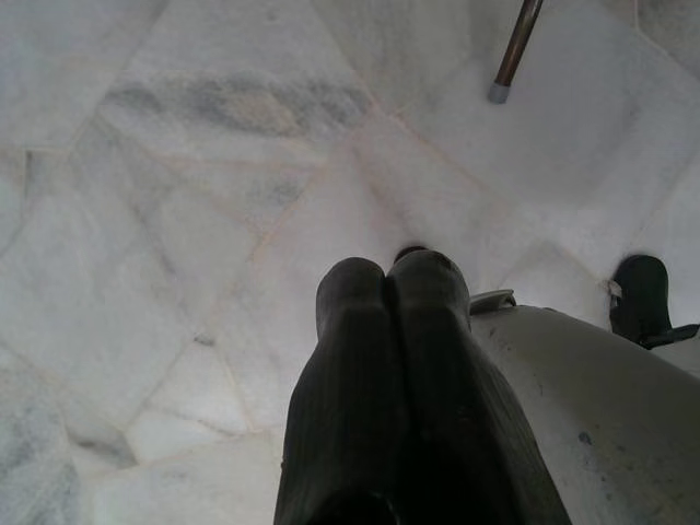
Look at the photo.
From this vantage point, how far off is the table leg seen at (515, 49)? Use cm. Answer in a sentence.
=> The distance between the lens and the table leg seen at (515, 49) is 55.0cm.
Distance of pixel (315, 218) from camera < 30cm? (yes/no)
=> no
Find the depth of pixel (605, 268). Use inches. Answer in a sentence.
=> In this image, the depth of pixel (605, 268) is roughly 23.3in.
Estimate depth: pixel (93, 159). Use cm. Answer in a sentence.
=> The distance from the camera to pixel (93, 159) is 64.9cm.
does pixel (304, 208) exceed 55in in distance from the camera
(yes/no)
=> no
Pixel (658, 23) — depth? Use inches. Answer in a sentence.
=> Pixel (658, 23) sits 22.5in from the camera.
